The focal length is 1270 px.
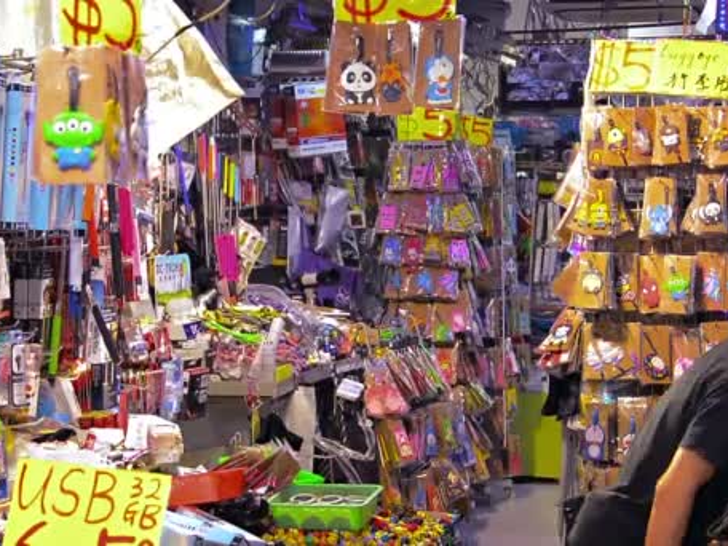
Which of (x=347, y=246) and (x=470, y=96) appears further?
(x=470, y=96)

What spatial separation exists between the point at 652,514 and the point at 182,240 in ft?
12.9

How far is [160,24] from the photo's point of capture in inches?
168

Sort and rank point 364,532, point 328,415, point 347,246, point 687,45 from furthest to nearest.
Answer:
1. point 347,246
2. point 328,415
3. point 687,45
4. point 364,532

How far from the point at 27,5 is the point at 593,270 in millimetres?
2866

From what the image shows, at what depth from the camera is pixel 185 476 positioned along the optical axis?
401cm

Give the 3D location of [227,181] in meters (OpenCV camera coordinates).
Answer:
(-0.75, -0.51, 7.04)

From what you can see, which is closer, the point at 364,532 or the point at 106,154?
the point at 106,154

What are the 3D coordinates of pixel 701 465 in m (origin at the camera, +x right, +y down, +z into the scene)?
(0.74, 0.42, 2.78)

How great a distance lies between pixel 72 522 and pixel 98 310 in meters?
1.99

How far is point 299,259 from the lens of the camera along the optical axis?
814 cm

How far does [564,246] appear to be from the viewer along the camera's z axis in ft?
21.2

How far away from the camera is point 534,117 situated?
12114mm

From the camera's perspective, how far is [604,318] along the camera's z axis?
6.02 meters

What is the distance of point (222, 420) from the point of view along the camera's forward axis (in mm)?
6018

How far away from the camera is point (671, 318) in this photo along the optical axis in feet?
19.5

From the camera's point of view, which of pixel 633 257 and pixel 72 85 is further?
pixel 633 257

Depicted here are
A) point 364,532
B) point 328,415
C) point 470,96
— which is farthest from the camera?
point 470,96

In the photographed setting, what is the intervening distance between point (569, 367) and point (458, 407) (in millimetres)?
2588

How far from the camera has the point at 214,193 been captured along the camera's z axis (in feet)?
22.2

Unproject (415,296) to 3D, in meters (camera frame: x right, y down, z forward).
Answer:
(0.36, 0.16, 8.89)

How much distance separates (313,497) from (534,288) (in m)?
7.25

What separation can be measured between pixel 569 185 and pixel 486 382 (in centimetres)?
356
